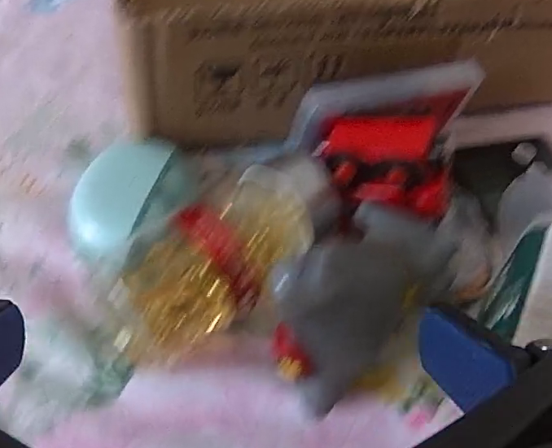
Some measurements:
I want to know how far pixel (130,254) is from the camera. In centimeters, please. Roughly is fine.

23 cm

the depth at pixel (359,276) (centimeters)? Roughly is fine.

19 cm

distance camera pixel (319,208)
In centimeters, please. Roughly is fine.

22 cm

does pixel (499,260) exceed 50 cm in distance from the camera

no

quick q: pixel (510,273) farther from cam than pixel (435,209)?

no

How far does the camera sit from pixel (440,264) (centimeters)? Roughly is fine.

21 cm

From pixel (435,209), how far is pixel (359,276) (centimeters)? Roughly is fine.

6 cm

